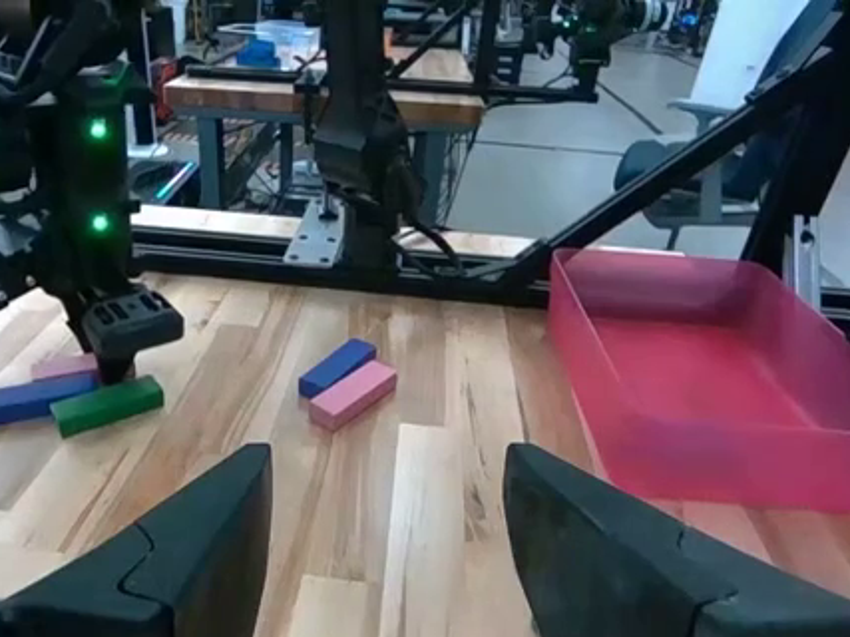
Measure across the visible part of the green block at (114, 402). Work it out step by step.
Actual size ≈ 7.2 cm
Edge pixels: (56, 421), (161, 388)
Size in pixels = √((161 − 56)² + (421 − 388)²) = 110 px
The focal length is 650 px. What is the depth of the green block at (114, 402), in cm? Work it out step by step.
Depth = focal length × actual size / size in pixels = 650 × 7.2 / 110 = 42.5 cm
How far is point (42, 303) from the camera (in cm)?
59.8
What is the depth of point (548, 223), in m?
2.942
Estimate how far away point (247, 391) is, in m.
0.493
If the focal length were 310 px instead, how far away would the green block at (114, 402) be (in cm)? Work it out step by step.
Depth = focal length × actual size / size in pixels = 310 × 7.2 / 110 = 20.3 cm
